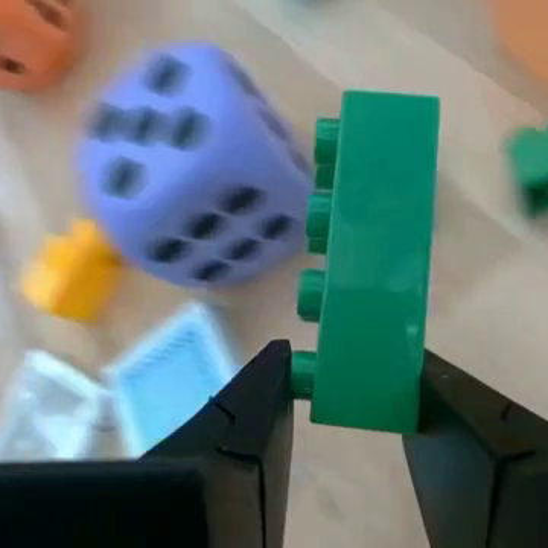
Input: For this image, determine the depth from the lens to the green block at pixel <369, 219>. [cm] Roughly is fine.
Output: 9
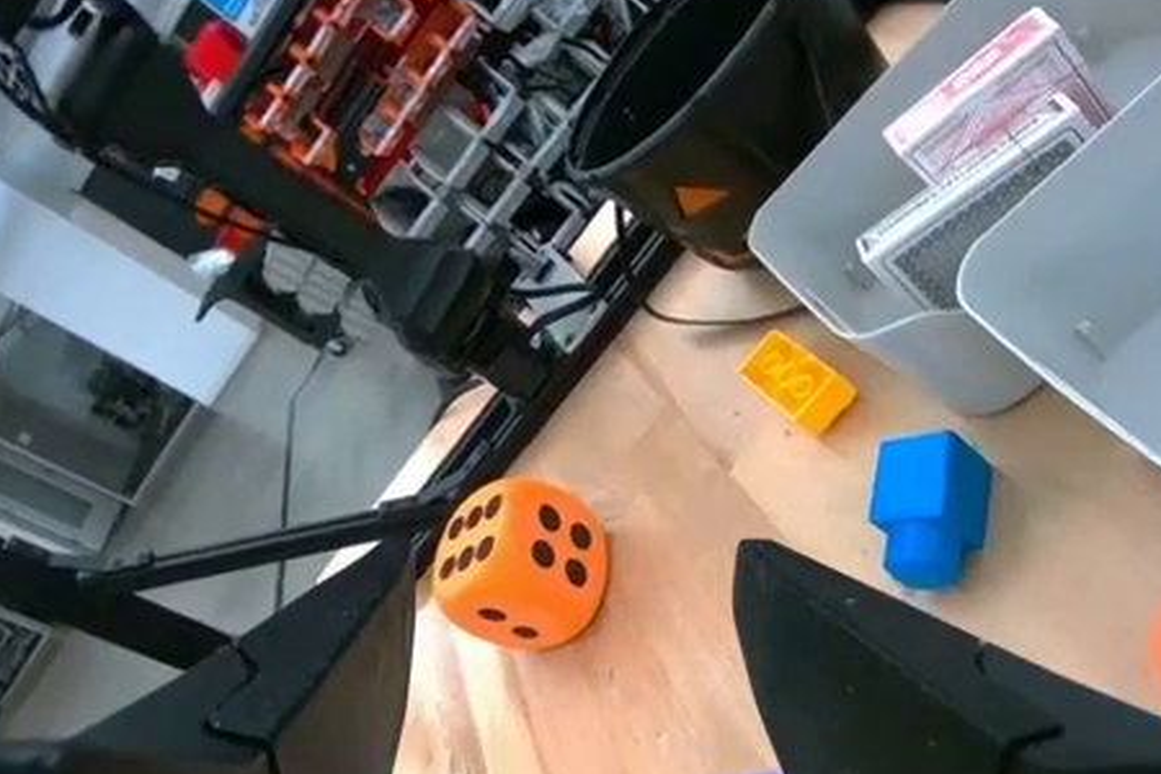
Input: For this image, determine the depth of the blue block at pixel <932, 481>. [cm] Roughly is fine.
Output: 32
